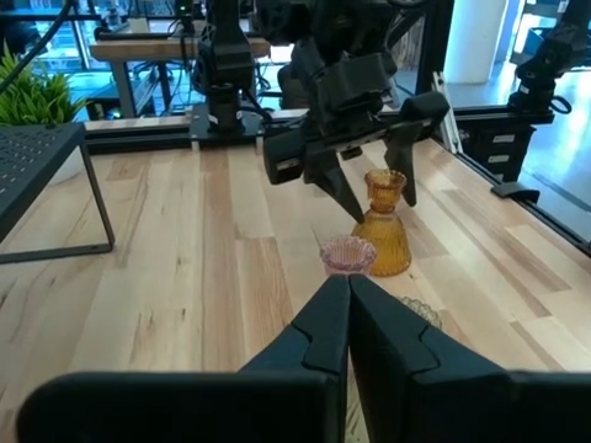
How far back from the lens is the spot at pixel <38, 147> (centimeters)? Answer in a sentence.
The depth of the spot at pixel <38, 147> is 32.9 cm.
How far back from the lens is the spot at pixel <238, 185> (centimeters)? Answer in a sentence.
The depth of the spot at pixel <238, 185> is 58.6 cm.
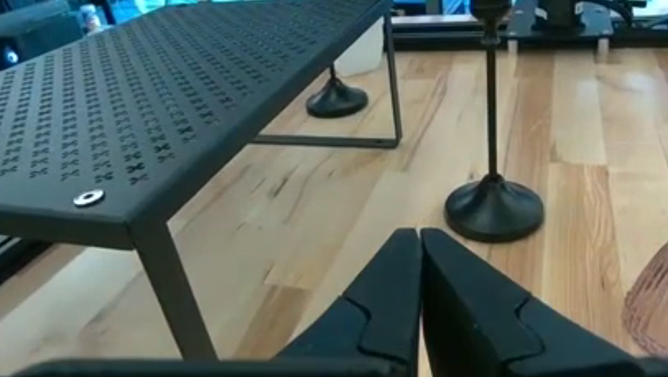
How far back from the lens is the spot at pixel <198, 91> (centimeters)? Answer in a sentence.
The depth of the spot at pixel <198, 91> is 27.8 cm.
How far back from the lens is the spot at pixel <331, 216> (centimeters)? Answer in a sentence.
The depth of the spot at pixel <331, 216> is 41.4 cm.
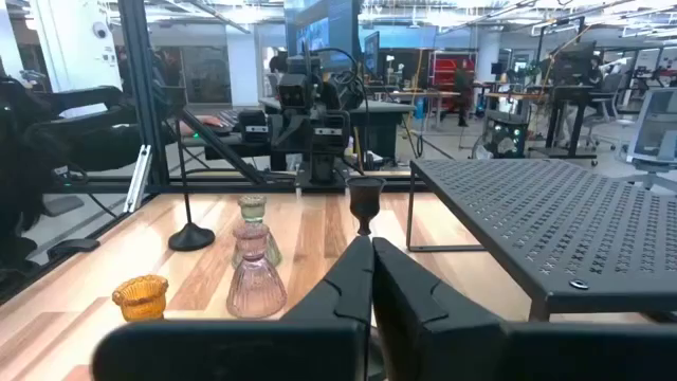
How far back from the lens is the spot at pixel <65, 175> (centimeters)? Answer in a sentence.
The depth of the spot at pixel <65, 175> is 75.4 cm.
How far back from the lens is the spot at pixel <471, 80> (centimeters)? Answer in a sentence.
The depth of the spot at pixel <471, 80> is 410.2 cm.
